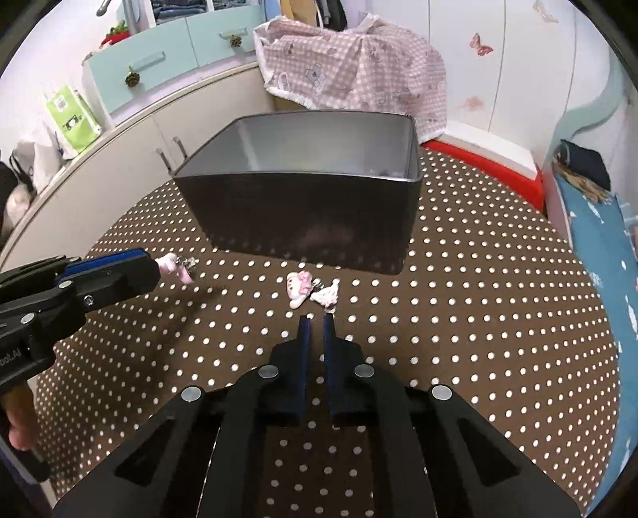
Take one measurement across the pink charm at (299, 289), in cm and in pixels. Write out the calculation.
Actual span ~ 1.5 cm
Edges: (286, 290), (311, 289)
Span in pixels = sqrt((311 - 286)**2 + (290 - 289)**2) = 25 px
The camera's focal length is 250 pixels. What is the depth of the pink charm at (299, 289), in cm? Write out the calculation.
Depth = focal length * actual span / span in pixels = 250 * 1.5 / 25 = 15.0 cm
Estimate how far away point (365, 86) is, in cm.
56.9
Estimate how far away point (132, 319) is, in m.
0.150
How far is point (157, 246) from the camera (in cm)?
19.5
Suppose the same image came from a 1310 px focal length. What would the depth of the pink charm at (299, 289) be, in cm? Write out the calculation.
Depth = focal length * actual span / span in pixels = 1310 * 1.5 / 25 = 78.6 cm
